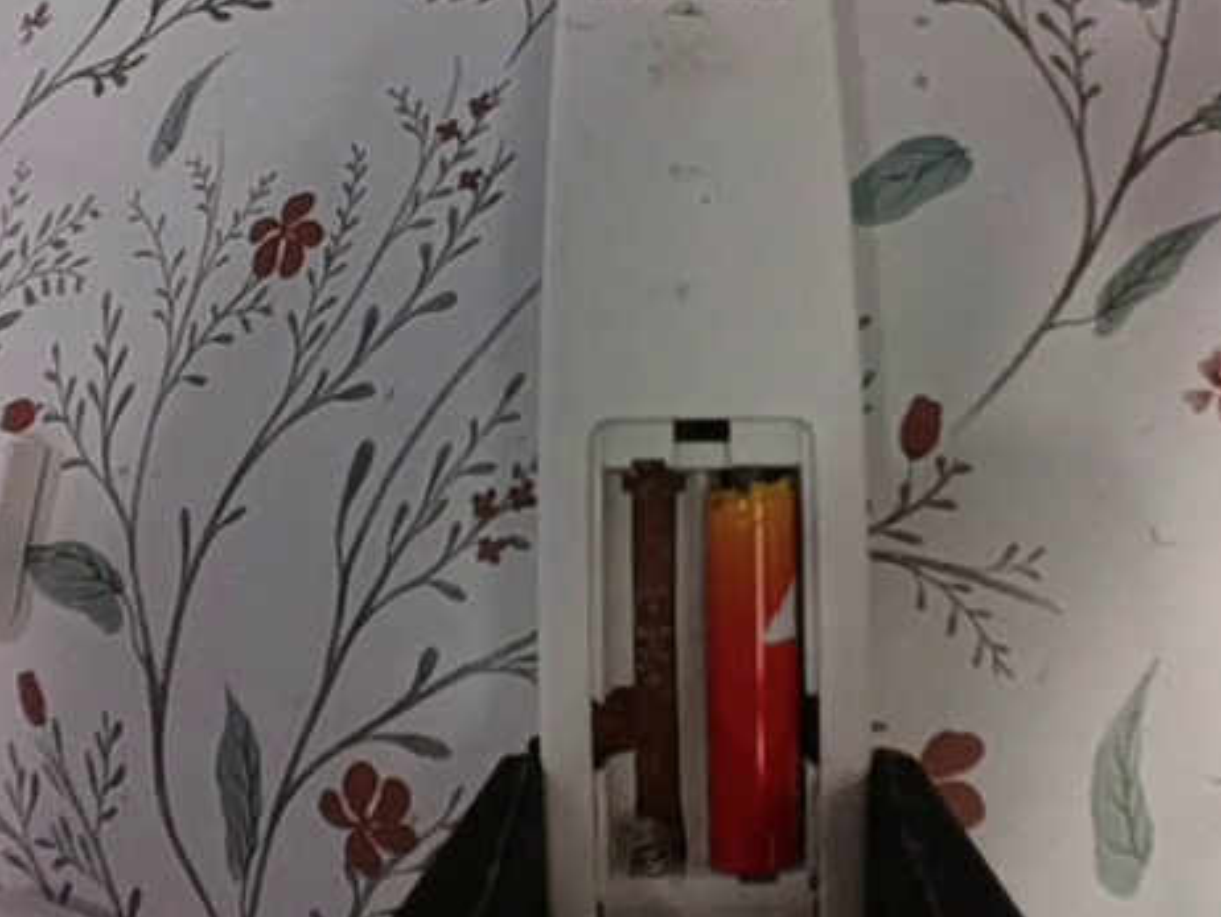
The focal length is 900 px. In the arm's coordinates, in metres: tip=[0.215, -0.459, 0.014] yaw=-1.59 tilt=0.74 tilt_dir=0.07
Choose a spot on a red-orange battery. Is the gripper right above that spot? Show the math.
Red-orange battery: at (754, 667)
Where the gripper would land: (707, 796)
Offset right in the image: about 0.005 m
Offset up in the image: about 0.015 m
Image right, in the arm's axes = (cos(yaw), sin(yaw)) = (cos(-1.59), sin(-1.59)) = (-0.019, -1.000)
Image up, in the arm's axes = (-sin(yaw), cos(yaw)) = (1.000, -0.019)
Move = offset right * image right + offset up * image up = 0.005 * (-0.019, -1.000) + 0.015 * (1.000, -0.019) = (0.015, -0.005) m
Target = tip + move = (0.215, -0.459) + (0.015, -0.005) = (0.230, -0.464) m
Length of the move = sqrt(0.015^2 + (-0.005)^2) = 0.016 m
Lined up (within 0.02 m)? 0.016 < 0.02, so yes
